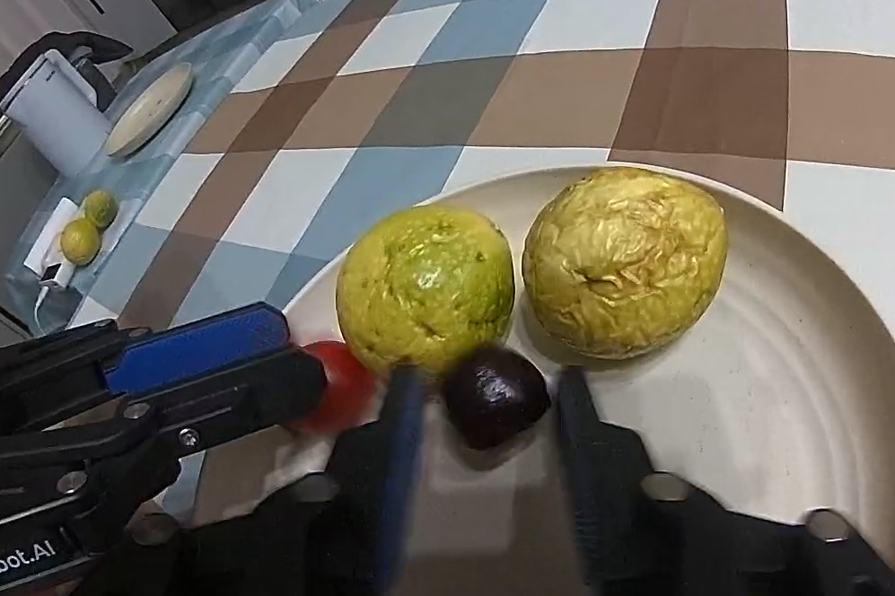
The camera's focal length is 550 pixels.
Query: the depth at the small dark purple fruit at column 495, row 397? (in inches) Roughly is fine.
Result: It's about 5 inches away.
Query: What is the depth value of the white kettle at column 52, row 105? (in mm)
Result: The depth is 782 millimetres.
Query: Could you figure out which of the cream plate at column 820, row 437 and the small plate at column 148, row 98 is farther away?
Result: The small plate, by depth.
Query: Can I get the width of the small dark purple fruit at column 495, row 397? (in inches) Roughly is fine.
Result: About 1 inch across.
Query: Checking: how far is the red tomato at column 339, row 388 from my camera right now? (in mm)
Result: The red tomato at column 339, row 388 sits about 154 millimetres away.
